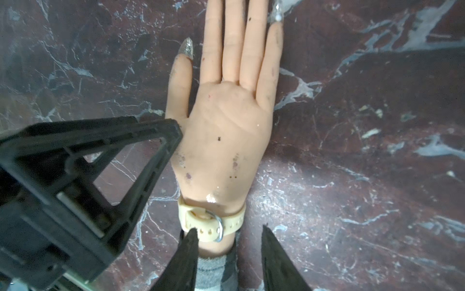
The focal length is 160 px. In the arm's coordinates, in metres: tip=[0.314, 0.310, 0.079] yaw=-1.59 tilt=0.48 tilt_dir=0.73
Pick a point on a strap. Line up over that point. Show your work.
Strap: at (213, 226)
Spot straight below the gripper: (246, 204)
Gap right in the image ≈ -0.019 m
Gap up in the image ≈ -0.010 m
Image right, in the arm's axes = (cos(yaw), sin(yaw)) = (cos(-1.59), sin(-1.59)) = (-0.019, -1.000)
Image up, in the arm's axes = (-sin(yaw), cos(yaw)) = (1.000, -0.019)
Move = gap right × image right + gap up × image up = -0.019 × (-0.019, -1.000) + (-0.010) × (1.000, -0.019) = (-0.010, 0.019) m
Goal = tip + move = (0.314, 0.310) + (-0.010, 0.019) = (0.304, 0.329) m
Length of the move = √((-0.010)² + 0.019²) = 0.021 m
Lined up before moving (within 0.02 m)? 0.021 ≥ 0.02, so no
